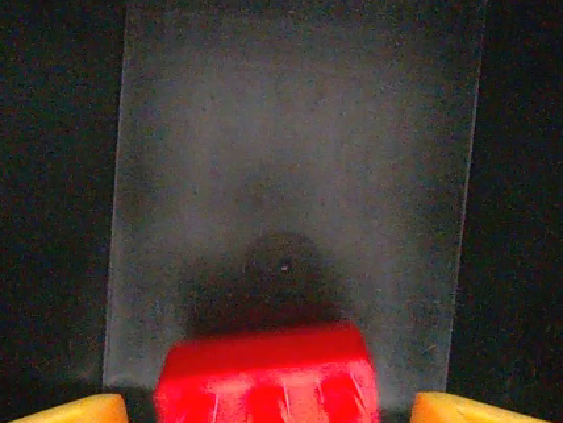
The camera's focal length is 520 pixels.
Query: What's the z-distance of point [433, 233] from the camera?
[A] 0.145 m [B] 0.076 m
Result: A
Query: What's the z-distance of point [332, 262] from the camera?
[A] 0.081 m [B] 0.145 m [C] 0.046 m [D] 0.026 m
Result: B
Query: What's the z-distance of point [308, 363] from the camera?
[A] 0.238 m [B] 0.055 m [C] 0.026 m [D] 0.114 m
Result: D
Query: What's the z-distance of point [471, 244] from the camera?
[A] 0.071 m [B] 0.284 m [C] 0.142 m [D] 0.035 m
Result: C
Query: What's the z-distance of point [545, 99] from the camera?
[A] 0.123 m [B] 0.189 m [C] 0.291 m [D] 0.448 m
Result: A
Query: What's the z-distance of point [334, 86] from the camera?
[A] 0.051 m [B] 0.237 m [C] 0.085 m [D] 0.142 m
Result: D
